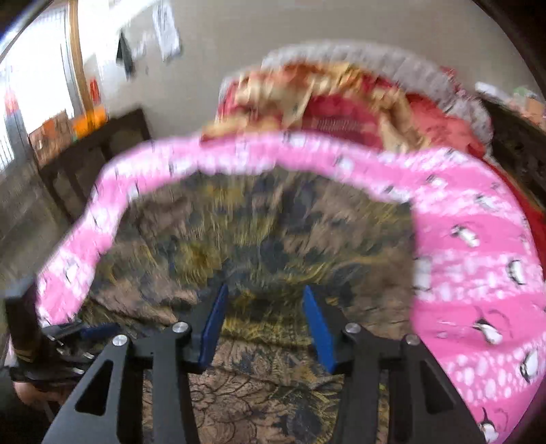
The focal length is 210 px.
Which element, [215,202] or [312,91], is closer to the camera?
[215,202]

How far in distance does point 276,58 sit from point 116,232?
924 mm

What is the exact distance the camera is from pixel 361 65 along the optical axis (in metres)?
0.556

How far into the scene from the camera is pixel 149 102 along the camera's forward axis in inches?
50.30

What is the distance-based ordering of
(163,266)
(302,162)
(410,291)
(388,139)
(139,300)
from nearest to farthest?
(410,291) → (139,300) → (163,266) → (302,162) → (388,139)

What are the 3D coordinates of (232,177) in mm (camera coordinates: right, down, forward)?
(-46, -84, 300)

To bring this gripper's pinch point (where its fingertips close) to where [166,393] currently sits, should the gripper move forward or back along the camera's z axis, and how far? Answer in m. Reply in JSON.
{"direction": "back", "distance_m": 0.087}

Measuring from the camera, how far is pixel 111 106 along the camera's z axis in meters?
1.358

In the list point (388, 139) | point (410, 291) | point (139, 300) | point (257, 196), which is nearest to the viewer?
point (410, 291)

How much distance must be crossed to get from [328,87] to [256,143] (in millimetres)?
431

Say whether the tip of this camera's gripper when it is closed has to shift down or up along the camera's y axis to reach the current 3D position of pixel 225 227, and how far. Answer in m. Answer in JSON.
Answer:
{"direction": "up", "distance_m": 0.044}

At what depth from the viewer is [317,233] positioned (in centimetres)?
22.1

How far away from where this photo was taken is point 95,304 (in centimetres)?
21.5

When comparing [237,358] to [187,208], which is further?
[187,208]

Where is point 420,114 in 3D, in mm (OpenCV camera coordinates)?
(593, -446, 522)

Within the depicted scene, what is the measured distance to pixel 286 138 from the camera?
1.356 ft

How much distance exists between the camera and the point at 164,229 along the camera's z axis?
0.285 meters

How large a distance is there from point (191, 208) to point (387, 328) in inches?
11.28

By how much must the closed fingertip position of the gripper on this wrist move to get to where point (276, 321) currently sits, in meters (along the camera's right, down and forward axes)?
(0.010, 0.041, 0.044)

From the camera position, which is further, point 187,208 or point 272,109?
point 272,109

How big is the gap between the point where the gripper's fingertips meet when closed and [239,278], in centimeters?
8.5

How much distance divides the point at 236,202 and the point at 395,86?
0.786 m

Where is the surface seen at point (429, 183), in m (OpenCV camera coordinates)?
(0.293, -0.088, 0.275)

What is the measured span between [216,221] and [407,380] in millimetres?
259

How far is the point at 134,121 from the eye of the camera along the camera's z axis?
1313 millimetres

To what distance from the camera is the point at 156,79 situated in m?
1.123

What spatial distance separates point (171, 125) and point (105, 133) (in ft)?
1.824
